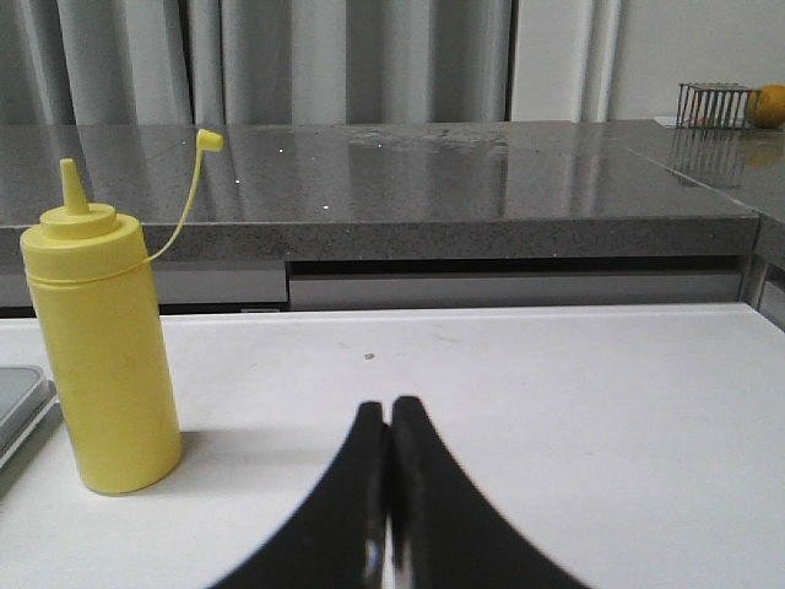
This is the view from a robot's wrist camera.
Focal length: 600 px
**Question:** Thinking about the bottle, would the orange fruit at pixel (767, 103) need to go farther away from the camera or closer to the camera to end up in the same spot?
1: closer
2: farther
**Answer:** 1

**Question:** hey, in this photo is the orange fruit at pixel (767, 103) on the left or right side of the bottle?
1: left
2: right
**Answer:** 2

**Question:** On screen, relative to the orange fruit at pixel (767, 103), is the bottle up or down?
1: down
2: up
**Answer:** 1

